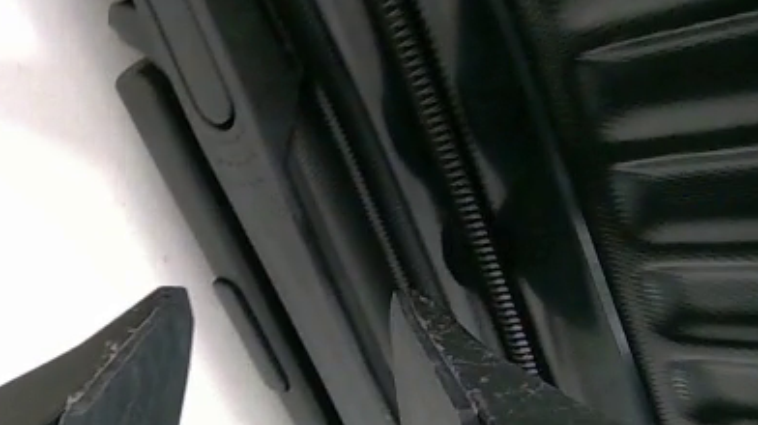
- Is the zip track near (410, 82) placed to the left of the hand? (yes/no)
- No
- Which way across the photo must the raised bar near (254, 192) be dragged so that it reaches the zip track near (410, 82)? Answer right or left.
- Right
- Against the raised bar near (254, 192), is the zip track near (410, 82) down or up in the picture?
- Up
